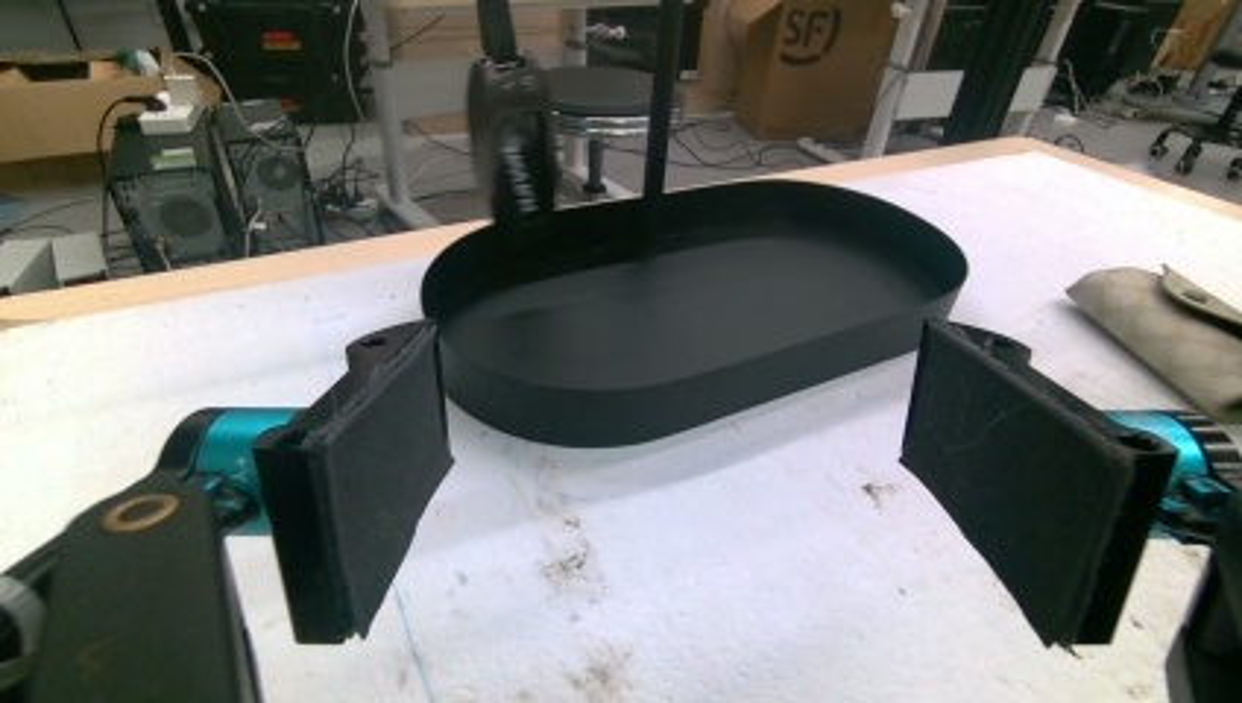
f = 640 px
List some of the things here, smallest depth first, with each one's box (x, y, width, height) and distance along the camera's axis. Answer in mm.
beige fabric pouch: [1066, 267, 176, 158], 311 mm
black oval tray: [422, 182, 545, 266], 325 mm
black round stool: [545, 67, 108, 129], 1078 mm
black computer tower: [105, 117, 135, 155], 1186 mm
white power adapter: [138, 76, 64, 59], 1370 mm
black computer tower: [214, 100, 108, 155], 1400 mm
cardboard box: [0, 53, 193, 111], 1753 mm
black computer tower: [185, 0, 181, 123], 2305 mm
cardboard box: [729, 0, 167, 141], 2546 mm

